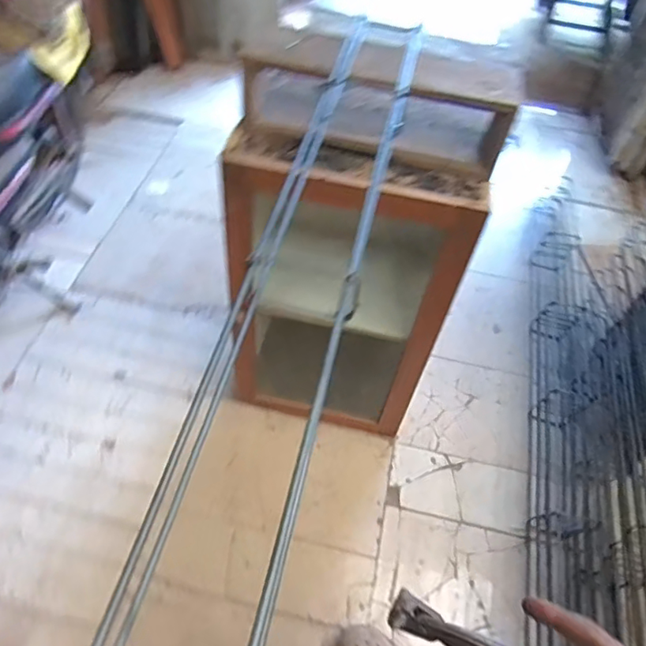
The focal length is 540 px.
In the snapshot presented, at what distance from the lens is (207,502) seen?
149.3cm

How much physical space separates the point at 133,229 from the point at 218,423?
3.224ft

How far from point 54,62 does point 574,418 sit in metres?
1.935

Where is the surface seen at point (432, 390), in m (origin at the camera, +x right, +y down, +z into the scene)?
(0.359, 0.222, 1.770)

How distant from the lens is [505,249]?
229.8 cm

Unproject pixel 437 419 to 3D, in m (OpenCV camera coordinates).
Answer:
(0.364, 0.308, 1.718)

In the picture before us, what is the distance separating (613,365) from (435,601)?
2.741ft

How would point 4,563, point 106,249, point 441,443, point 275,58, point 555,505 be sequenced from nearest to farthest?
point 275,58 → point 4,563 → point 555,505 → point 441,443 → point 106,249

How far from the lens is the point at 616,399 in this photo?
1503 millimetres

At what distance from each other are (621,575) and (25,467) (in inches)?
62.86

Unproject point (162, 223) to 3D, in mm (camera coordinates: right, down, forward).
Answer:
(-666, -414, 2233)

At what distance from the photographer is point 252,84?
0.985 meters

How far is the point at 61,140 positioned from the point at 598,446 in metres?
2.024

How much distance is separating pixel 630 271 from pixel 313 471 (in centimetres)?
115.7

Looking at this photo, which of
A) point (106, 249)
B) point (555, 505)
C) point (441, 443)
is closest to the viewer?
point (555, 505)

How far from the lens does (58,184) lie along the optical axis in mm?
1901

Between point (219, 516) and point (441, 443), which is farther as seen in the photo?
point (441, 443)

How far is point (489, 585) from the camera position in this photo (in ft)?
4.639

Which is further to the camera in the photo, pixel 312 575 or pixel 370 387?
pixel 370 387

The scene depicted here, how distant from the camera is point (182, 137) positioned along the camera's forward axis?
2.690 meters

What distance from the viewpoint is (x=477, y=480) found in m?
1.596

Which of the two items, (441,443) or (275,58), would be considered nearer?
(275,58)

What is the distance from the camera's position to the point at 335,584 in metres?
1.406
